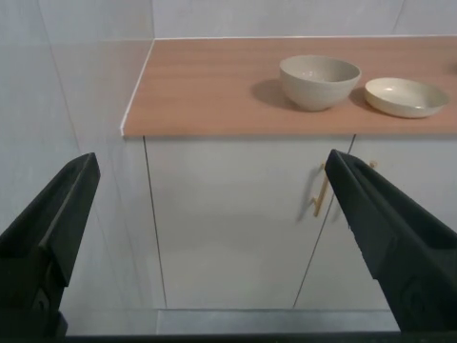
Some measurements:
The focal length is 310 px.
If I push the bowl located at (324,89) from its left side, will it move toward the centre or away from the centre of the photo?
=> Away from the centre
Would someone who claims the gold cylindrical bar handle lies right of the image centre be mistaken?
=> No
